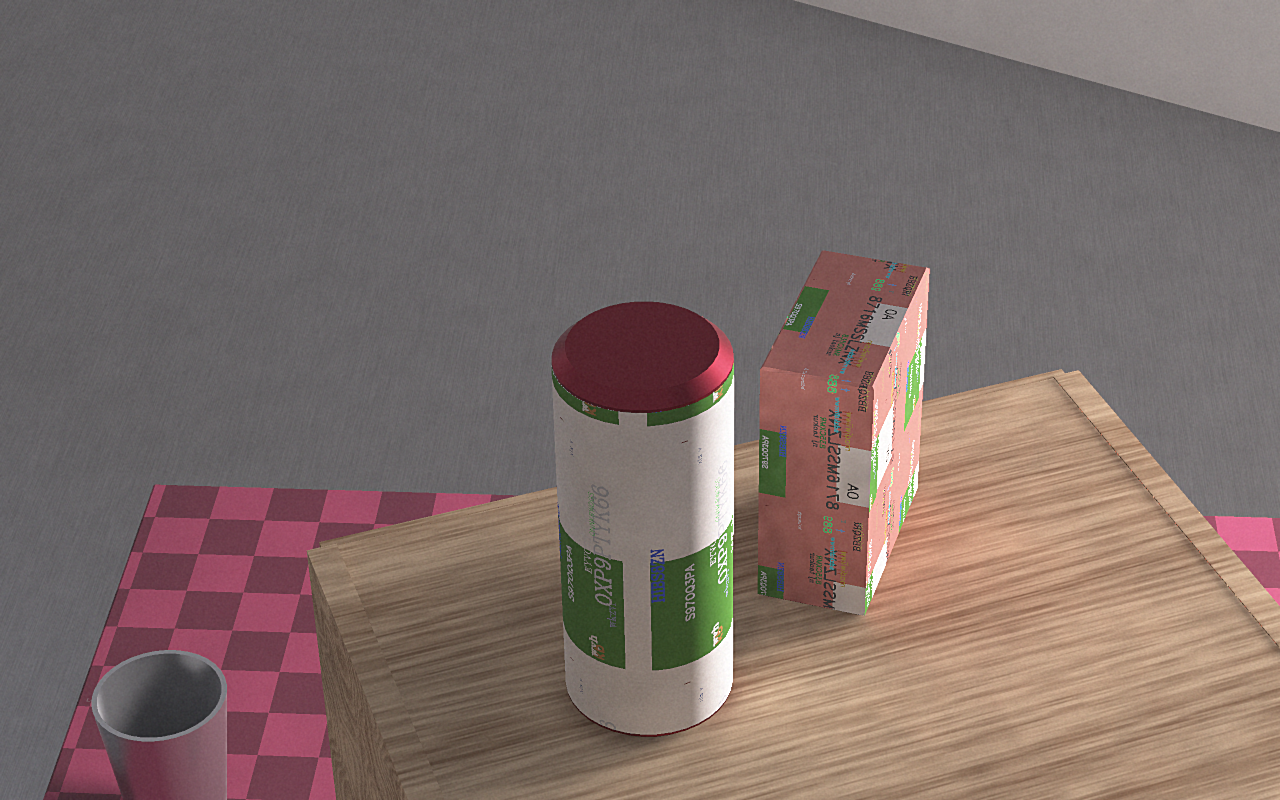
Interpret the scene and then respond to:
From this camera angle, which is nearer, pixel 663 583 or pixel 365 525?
pixel 663 583

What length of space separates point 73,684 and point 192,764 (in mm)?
1555

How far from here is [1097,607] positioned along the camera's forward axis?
88.0 centimetres

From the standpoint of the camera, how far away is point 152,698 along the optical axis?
1541mm

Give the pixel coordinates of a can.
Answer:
(645, 515)

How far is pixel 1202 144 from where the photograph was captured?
389.6cm

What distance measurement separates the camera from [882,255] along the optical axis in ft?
12.05

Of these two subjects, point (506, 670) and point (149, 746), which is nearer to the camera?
point (506, 670)

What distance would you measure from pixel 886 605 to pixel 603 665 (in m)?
0.12

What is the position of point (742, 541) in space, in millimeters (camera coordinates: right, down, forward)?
(35, 48, 911)

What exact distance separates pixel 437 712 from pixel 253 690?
0.83 metres

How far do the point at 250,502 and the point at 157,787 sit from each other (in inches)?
13.62

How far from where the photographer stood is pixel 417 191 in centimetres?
382.9

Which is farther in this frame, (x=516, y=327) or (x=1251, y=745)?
(x=516, y=327)

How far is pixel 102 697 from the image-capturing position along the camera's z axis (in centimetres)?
150.8

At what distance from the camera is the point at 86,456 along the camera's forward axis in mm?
3335

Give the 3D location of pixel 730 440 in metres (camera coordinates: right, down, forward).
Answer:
(0.027, 0.012, 0.783)

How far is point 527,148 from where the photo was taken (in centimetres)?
392.0
